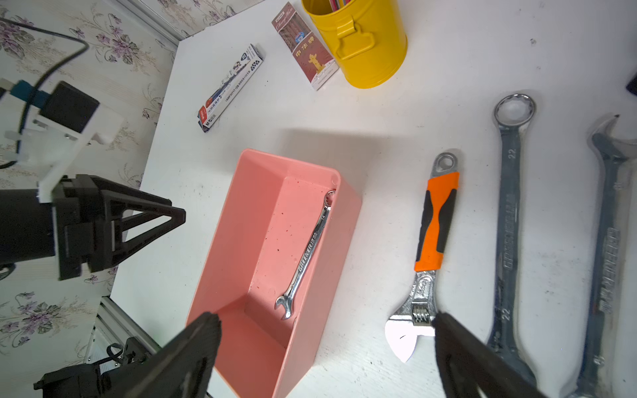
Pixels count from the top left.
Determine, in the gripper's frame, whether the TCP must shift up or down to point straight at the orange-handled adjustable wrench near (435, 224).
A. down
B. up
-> A
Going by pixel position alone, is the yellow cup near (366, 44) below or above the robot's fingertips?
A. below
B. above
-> B
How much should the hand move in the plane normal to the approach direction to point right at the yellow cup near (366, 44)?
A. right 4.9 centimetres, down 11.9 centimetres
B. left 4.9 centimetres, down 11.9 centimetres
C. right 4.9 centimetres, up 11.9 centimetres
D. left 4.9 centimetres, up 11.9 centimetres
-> C
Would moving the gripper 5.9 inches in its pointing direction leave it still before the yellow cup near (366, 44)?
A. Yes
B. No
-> A
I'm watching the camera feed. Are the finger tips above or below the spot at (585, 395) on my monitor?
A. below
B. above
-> B
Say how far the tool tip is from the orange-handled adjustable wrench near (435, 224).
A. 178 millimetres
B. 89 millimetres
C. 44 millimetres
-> A
